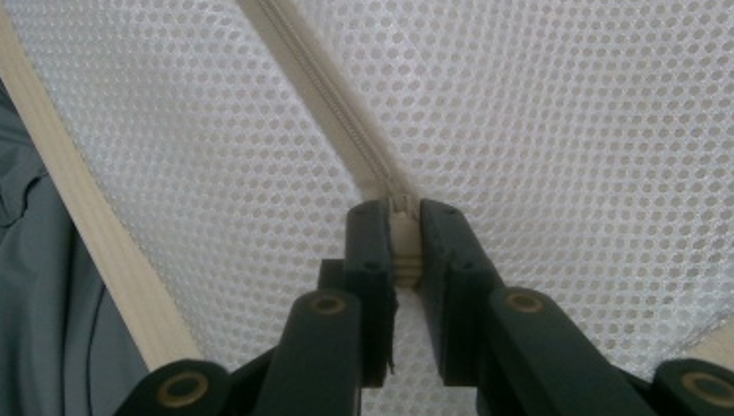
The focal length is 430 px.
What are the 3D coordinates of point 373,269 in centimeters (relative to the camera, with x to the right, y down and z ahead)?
(0.1, 1.1, 7.6)

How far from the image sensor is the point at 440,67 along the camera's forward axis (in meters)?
0.109

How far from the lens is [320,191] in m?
0.098

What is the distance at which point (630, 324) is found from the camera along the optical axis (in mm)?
101

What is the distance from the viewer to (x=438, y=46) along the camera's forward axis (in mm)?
110

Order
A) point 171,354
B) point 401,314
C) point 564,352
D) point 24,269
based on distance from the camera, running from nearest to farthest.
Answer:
point 564,352 < point 401,314 < point 171,354 < point 24,269

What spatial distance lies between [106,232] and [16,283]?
0.356 ft

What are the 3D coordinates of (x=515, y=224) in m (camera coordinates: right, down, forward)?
(0.038, 0.004, 0.110)

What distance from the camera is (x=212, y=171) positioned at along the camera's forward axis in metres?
0.108

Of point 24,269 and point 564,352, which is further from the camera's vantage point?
point 24,269

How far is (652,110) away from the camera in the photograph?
0.112 meters

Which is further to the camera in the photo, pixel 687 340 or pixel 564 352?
pixel 687 340

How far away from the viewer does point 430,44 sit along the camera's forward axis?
11.0 centimetres

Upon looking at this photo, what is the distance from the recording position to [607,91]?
0.115m

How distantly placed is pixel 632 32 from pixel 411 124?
0.215 feet

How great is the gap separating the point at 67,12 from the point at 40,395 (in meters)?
0.185

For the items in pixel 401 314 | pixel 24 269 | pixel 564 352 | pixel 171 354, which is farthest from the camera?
pixel 24 269

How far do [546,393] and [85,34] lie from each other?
0.154 m

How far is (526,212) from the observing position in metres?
0.111

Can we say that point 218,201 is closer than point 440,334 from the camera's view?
No

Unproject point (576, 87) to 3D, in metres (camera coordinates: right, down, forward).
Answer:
(0.057, -0.033, 0.117)

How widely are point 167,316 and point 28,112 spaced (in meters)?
0.105

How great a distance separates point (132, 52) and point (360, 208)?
0.084m
